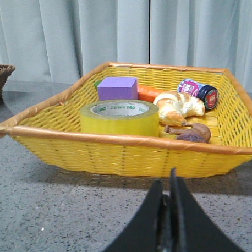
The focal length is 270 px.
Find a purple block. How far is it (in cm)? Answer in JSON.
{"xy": [116, 88], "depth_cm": 46.6}
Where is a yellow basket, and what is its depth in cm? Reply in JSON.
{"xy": [138, 155], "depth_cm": 28.5}
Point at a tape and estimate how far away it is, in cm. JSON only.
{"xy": [119, 116], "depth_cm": 34.5}
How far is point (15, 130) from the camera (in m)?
0.28
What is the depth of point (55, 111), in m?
0.39
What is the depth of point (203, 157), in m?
0.28
